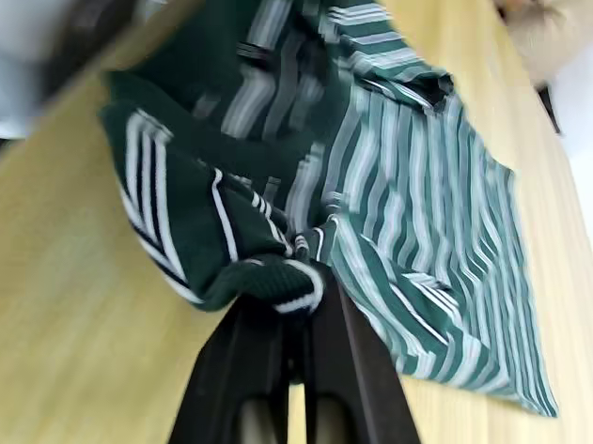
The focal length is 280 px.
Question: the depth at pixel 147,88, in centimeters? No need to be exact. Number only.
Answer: 13

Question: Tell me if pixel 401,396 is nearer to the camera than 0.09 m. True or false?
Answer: true

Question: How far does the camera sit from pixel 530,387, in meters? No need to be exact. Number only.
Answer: 0.28

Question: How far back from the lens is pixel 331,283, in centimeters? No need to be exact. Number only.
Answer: 7

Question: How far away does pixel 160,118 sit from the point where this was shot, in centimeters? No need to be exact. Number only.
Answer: 12

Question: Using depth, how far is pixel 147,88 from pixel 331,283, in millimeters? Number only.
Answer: 118

